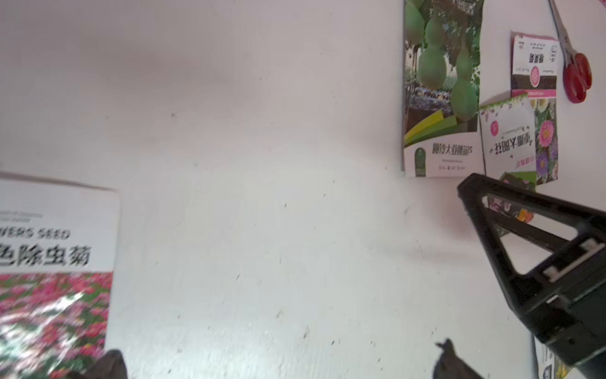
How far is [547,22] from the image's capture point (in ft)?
1.42

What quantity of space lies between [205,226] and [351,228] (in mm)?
124

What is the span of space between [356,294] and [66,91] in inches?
9.60

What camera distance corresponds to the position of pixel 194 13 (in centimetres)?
18.7

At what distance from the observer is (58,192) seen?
151 millimetres

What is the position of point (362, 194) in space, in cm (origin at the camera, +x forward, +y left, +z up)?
(26.9, -4.9, -0.4)

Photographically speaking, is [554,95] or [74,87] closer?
[74,87]

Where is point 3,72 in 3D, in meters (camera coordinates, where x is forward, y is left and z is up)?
(0.138, 0.146, 0.054)

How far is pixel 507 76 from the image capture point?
1.274 feet

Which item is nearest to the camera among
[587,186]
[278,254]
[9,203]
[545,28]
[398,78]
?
[9,203]

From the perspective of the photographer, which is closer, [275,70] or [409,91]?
[275,70]

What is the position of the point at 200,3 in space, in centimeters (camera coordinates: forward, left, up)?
(18.9, 6.4, 10.8)

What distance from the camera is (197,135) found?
19.1 centimetres

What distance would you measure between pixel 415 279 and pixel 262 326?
0.17 metres

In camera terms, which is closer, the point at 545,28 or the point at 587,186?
the point at 545,28

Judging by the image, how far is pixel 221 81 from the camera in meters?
0.20

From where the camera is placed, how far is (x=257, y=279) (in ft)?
0.71

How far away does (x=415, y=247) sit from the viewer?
0.31 metres

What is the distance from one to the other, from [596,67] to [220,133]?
611 millimetres

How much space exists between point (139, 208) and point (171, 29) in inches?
3.99

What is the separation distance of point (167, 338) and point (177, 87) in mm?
144

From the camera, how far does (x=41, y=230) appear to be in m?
0.15

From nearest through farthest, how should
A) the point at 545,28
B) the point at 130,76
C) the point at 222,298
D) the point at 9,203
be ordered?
1. the point at 9,203
2. the point at 130,76
3. the point at 222,298
4. the point at 545,28
